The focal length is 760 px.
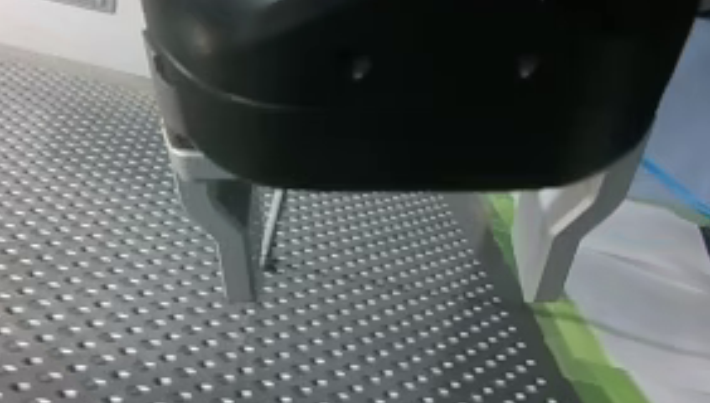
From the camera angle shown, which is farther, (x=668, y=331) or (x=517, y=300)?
(x=668, y=331)

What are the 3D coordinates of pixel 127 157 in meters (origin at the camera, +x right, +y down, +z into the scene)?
(-0.185, -0.036, 0.619)

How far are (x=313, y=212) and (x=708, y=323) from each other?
1.159 ft

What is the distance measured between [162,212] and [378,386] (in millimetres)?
219

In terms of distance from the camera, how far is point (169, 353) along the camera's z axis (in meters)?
0.384

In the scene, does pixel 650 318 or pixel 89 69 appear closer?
pixel 650 318

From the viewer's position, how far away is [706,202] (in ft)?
3.438

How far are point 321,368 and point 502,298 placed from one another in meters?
0.198

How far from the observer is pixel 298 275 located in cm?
50.3

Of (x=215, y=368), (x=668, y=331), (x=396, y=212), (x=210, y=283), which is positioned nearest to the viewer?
(x=215, y=368)

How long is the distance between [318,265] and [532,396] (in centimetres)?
16.9

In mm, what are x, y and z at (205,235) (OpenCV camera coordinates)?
(-103, 23, 524)

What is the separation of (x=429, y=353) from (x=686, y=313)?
32.1cm

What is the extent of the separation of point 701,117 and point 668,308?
1.966 ft

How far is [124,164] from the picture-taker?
60.3 centimetres

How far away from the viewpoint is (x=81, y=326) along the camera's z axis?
1.265ft

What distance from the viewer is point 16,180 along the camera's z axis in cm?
52.5

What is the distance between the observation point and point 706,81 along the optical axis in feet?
4.013

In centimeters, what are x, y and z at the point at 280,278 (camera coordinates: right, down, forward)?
(-4.8, 5.0, 49.3)

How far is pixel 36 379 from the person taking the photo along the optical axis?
0.339 metres

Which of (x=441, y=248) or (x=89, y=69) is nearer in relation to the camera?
(x=441, y=248)

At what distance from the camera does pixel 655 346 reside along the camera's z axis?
0.568 metres

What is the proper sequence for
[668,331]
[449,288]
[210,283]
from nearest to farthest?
1. [210,283]
2. [449,288]
3. [668,331]
